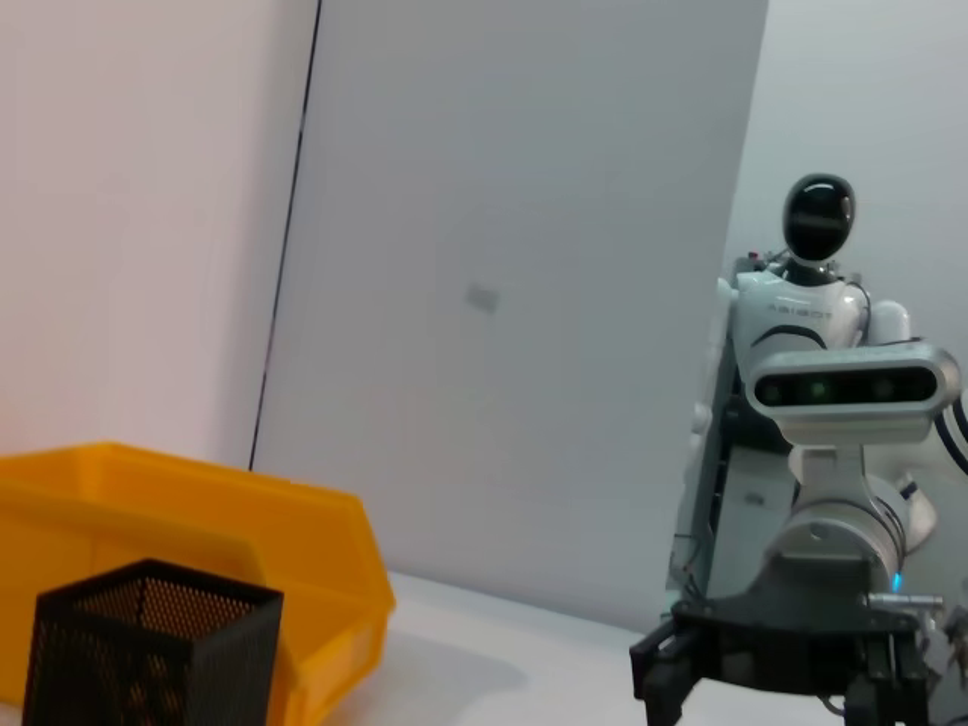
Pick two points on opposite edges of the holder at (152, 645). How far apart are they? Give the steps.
Real size ≈ 9.6 cm
Edge pixels: (32, 642), (277, 642)
Size in the image = 277 - 32 = 245 px
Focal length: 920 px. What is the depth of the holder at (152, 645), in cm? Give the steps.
Distance = focal length * real size / size in the image = 920 * 9.6 / 245 = 36.0 cm
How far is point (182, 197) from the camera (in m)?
0.747
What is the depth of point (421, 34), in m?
0.874
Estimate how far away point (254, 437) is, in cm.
90.5
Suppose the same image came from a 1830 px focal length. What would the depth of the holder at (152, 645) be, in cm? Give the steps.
Distance = focal length * real size / size in the image = 1830 * 9.6 / 245 = 71.7 cm
